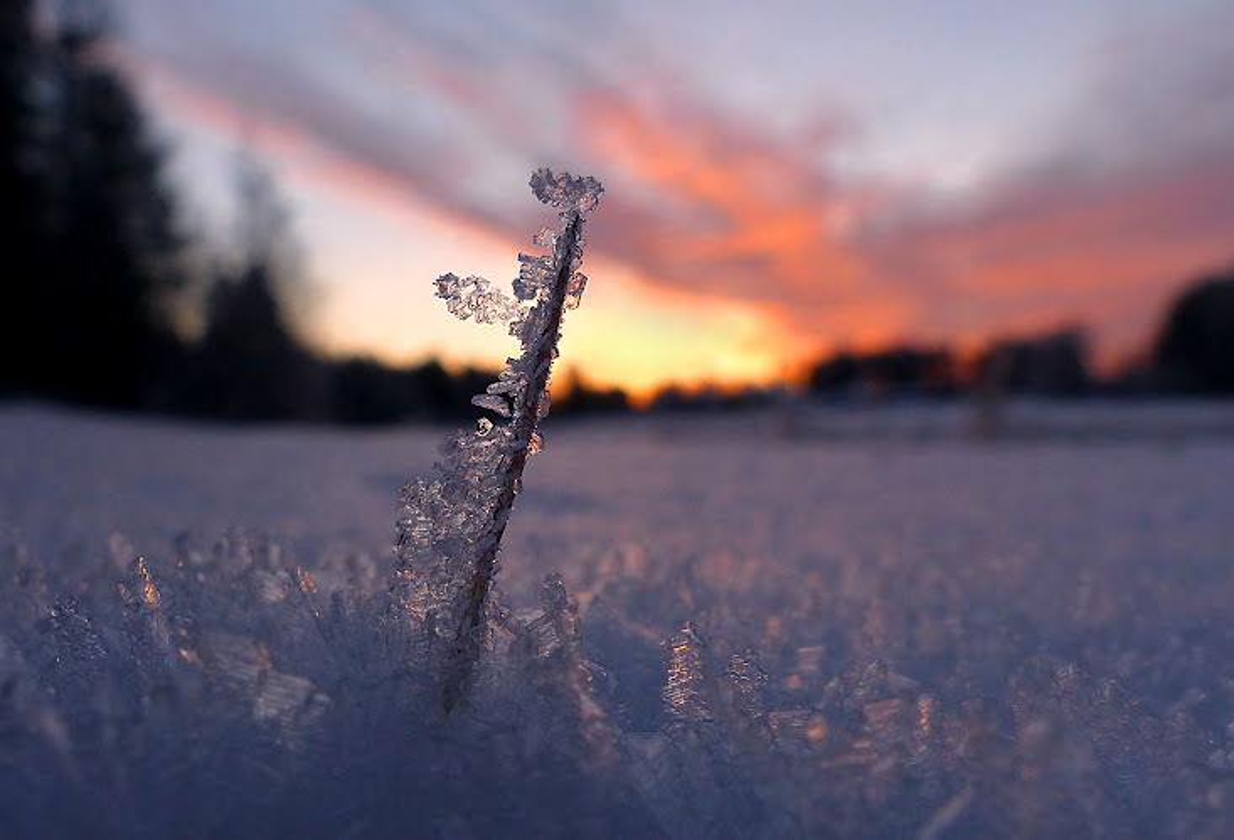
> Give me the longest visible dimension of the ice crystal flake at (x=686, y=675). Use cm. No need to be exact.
approx. 1 cm
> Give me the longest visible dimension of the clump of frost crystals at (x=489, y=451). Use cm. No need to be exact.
approx. 6 cm
